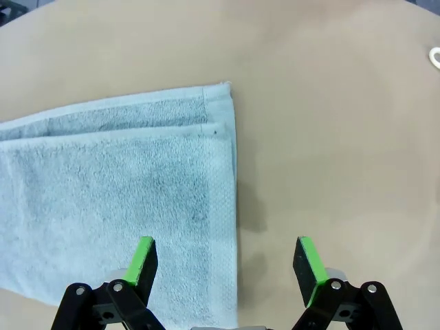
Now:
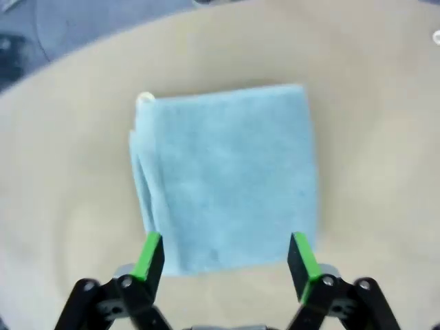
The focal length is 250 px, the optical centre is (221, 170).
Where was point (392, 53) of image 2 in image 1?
[347, 67]
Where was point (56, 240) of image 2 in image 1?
out of view
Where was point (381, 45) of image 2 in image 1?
[328, 51]
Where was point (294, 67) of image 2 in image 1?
[163, 71]
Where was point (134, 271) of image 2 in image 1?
on the gripper
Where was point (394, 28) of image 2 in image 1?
[361, 30]
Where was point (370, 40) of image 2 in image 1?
[308, 41]
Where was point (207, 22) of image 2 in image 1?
[80, 10]
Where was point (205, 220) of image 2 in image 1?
[45, 249]
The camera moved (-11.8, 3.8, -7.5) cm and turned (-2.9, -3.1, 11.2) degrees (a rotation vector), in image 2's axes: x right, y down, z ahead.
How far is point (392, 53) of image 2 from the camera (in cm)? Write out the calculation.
Match in image 1: (347, 67)
Lens distortion: too large to triangulate
Depth ≈ 21.8 cm
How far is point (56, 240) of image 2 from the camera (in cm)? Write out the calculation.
Match in image 1: out of view, so can't triangulate
Depth ≈ 29.0 cm
